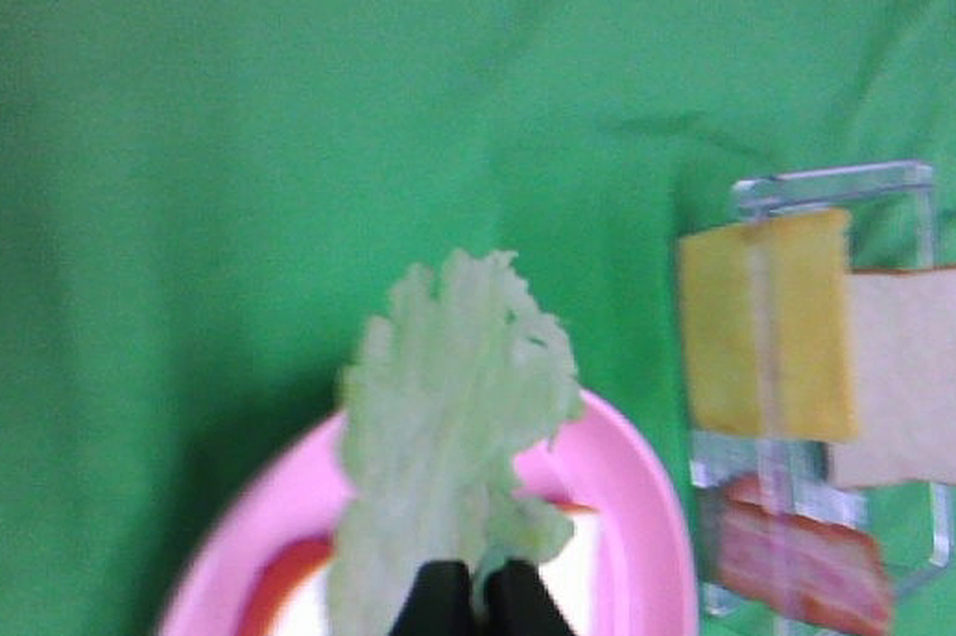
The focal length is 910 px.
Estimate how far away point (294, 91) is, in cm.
28.2
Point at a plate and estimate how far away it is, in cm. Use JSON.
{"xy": [598, 463], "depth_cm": 33.4}
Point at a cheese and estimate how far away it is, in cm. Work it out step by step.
Location: (763, 312)
Endpoints: (762, 221), (771, 433)
Span in the image = √((771 - 762)² + (433 - 221)²) = 212 px
Physical span ≈ 8.1 cm
Depth = focal length · physical span / span in the image = 910 · 8.1 / 212 = 34.8 cm
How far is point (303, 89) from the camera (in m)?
0.28
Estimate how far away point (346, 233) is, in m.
0.29
